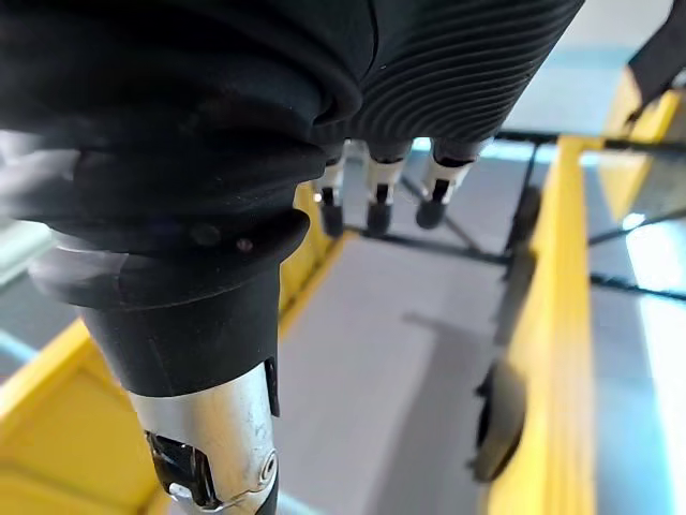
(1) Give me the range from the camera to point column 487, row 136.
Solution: 11.0 cm
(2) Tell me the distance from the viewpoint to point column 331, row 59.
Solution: 5.8 cm
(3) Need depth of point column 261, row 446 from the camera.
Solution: 8.9 cm
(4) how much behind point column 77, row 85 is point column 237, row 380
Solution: 3.3 cm
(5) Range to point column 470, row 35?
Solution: 6.8 cm
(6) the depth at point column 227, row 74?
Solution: 4.9 cm
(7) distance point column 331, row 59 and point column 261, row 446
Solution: 9.2 cm
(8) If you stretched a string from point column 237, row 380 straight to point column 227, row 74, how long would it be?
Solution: 6.2 cm
